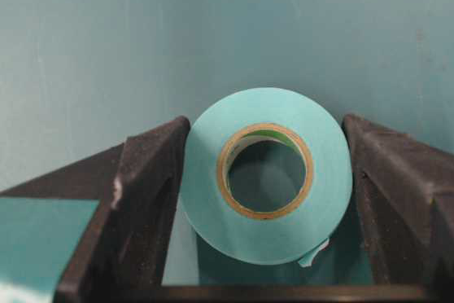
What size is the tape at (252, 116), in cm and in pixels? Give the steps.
Real span ≈ 4.9 cm
Opposite edges: (256, 263), (278, 89)
Span in the image = √((278 - 256)² + (263 - 89)²) = 175 px
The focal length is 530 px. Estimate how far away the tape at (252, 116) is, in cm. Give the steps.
Distance = focal length × real span / span in the image = 530 × 4.9 / 175 = 14.8 cm
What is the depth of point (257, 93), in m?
0.155
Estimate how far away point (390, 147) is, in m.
0.122
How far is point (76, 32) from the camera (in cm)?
19.3
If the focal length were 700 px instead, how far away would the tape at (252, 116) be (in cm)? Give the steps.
Distance = focal length × real span / span in the image = 700 × 4.9 / 175 = 19.6 cm
